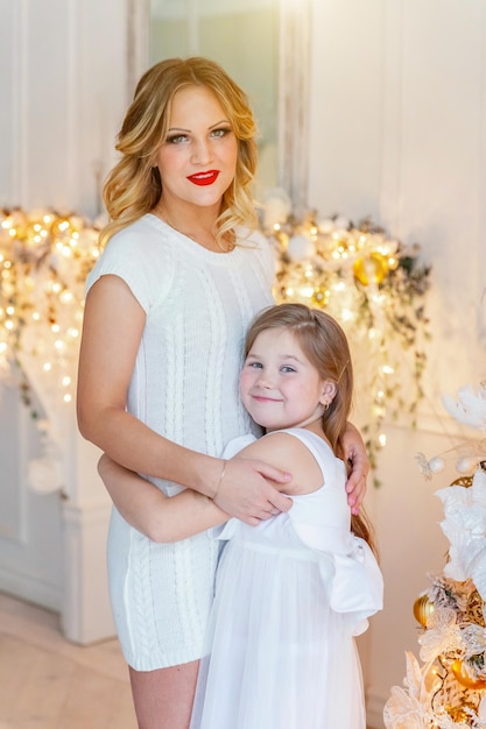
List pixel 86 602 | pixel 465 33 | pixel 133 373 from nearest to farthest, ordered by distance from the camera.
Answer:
pixel 133 373
pixel 465 33
pixel 86 602

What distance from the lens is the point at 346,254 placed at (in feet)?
9.98

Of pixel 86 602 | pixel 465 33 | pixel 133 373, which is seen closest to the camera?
pixel 133 373

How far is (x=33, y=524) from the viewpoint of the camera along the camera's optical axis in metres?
4.31

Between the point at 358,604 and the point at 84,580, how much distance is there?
2.42m

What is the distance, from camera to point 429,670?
6.66ft

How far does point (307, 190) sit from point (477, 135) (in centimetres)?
71

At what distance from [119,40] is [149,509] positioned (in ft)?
8.72

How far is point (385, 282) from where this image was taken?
303 cm

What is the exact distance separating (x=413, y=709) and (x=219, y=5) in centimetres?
253

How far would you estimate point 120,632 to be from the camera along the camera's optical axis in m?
1.69

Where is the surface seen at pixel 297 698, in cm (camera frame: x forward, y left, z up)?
(158, -8, -50)

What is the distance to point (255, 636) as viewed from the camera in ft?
5.21

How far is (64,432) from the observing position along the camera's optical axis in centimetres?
386

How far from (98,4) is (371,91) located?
123 cm

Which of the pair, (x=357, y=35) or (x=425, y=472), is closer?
(x=425, y=472)

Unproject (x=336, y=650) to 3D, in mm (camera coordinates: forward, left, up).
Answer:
(1631, -145, -445)

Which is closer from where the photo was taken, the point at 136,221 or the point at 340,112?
the point at 136,221

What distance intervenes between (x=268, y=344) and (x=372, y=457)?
5.12ft

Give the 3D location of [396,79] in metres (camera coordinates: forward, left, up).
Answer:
(3.09, -0.45, 0.84)

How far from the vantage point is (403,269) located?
3.03m

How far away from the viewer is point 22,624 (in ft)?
13.4
